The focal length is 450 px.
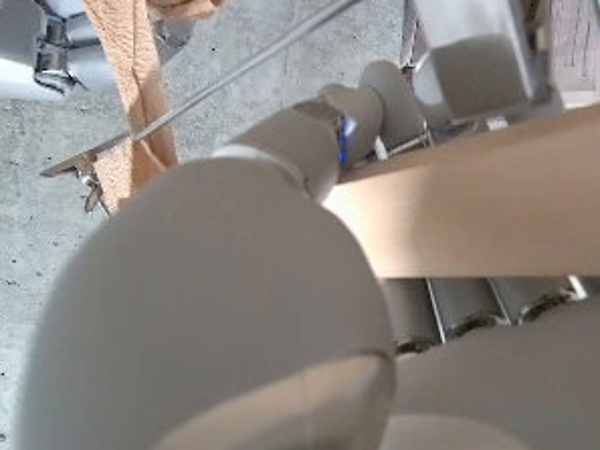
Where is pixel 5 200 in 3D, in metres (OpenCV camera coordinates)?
(-0.379, -0.031, 0.735)

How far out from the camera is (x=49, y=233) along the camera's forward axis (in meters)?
0.760

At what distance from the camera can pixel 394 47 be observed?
2.937 ft

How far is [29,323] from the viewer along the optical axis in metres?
0.775

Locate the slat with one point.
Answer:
[594, 174]

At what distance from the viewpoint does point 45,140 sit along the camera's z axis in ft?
2.413

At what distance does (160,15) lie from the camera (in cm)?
24.7

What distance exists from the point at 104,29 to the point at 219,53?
1.898ft

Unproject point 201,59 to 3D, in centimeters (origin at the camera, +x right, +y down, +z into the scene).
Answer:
(-14.6, -24.4, 78.1)

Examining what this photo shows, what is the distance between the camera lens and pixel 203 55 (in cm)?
78.0

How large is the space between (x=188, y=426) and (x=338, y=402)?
1.5 cm

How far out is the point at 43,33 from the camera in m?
0.306

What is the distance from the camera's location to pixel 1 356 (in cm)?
77.2
